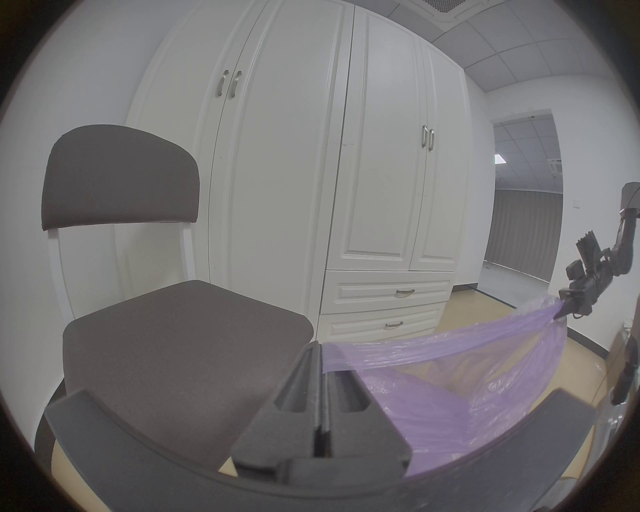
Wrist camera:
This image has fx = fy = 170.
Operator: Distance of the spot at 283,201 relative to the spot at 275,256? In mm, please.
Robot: The distance is about 178 mm.
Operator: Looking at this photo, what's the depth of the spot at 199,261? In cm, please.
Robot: Close to 49.5 cm.
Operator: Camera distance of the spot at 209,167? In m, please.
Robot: Roughly 0.433 m.
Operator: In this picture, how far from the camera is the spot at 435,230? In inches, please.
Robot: 28.2 in from the camera.
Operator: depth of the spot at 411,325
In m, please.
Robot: Approximately 0.834 m.
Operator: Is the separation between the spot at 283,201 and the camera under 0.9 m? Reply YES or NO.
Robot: YES.
